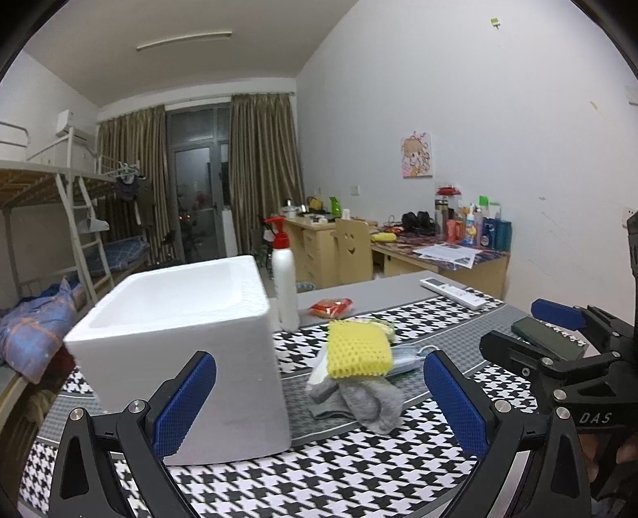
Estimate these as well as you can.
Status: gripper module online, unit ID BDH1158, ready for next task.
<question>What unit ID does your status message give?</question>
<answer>BDH1158</answer>
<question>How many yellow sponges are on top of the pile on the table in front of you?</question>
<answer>There is one yellow sponge.</answer>
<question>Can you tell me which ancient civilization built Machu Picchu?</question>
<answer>The Inca</answer>
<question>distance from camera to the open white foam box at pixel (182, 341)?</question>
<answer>Maybe 13.8 cm.</answer>
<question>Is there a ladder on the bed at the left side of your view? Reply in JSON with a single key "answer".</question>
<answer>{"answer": "yes"}</answer>
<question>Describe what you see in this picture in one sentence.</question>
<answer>A dorm-like room with a bunk bed, curtains and desks is seen behind a table with a patterned black-and-white cloth, which holds a white box, a bottle, a yellow sponge and a grey cloth, with black gripper parts at the edges.</answer>
